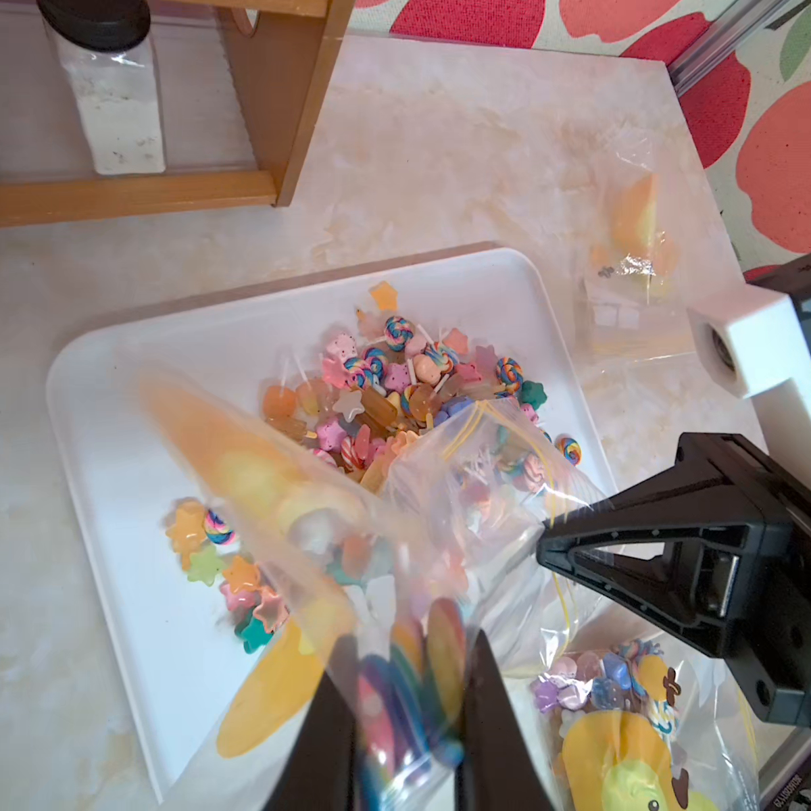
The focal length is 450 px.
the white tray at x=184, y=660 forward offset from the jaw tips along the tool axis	11 centimeters
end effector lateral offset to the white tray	12 centimeters to the left
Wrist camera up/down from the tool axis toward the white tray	down
